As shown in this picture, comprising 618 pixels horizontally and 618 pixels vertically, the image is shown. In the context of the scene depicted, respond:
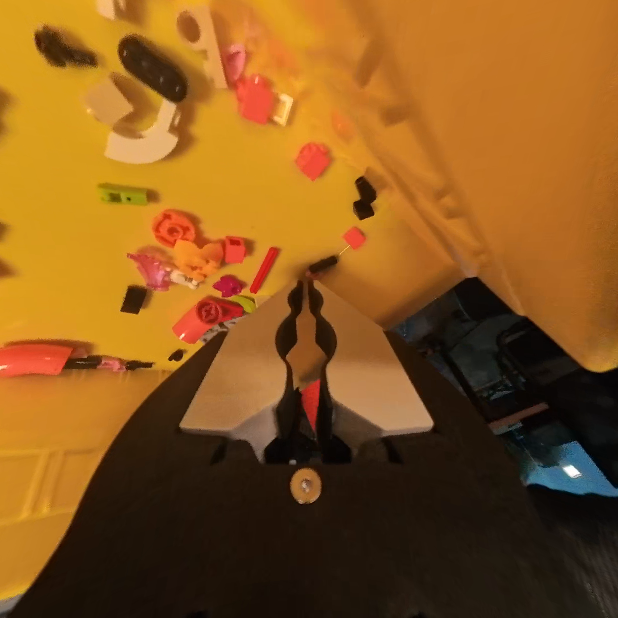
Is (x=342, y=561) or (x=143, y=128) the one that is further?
(x=143, y=128)

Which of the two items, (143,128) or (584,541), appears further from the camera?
(584,541)

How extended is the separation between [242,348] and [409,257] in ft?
0.282

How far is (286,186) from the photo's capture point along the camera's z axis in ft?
0.360

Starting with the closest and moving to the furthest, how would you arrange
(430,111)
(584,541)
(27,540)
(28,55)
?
(430,111) → (28,55) → (27,540) → (584,541)

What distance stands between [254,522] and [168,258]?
112 millimetres

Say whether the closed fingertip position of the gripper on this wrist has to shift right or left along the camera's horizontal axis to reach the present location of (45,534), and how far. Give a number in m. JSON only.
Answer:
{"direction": "left", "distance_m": 0.117}

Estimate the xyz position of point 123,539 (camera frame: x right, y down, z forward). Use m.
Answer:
(-0.031, 0.038, 0.043)

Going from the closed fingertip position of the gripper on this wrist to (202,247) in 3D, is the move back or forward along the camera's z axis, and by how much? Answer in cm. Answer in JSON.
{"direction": "back", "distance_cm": 3.1}

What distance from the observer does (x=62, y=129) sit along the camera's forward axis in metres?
0.078

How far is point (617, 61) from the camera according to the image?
0.052ft

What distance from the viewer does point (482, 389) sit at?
2.528m

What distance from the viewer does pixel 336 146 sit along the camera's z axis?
4.02 inches

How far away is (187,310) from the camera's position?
14.9cm

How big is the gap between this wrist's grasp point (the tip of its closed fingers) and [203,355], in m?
0.082

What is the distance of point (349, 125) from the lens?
3.43 inches

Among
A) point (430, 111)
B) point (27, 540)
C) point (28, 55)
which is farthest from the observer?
point (27, 540)

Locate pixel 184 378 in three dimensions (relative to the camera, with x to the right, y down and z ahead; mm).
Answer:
(-37, 21, 77)

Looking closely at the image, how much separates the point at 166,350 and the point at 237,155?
0.131 meters

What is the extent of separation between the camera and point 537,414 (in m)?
1.344

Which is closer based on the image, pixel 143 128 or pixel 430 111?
pixel 430 111

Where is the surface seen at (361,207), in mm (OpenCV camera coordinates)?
(25, -48, 123)

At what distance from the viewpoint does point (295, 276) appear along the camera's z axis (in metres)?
0.152

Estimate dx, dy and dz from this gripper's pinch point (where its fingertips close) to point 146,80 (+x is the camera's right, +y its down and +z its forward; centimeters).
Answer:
(-4.3, -4.5, -8.4)

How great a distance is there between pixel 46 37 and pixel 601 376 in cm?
151.9

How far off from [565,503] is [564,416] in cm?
116.3

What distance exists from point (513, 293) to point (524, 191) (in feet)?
0.168
